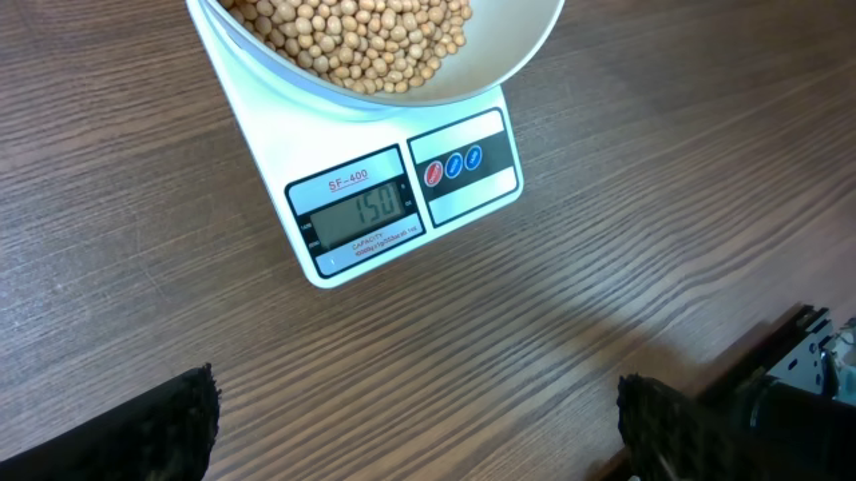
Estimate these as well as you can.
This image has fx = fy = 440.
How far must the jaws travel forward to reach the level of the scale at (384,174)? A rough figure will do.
6 in ahead.

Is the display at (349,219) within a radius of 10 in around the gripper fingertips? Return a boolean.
true

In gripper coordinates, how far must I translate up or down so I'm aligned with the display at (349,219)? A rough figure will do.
It's 1 in down in the gripper's frame.

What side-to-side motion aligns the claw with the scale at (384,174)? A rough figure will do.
Around 1 in left.

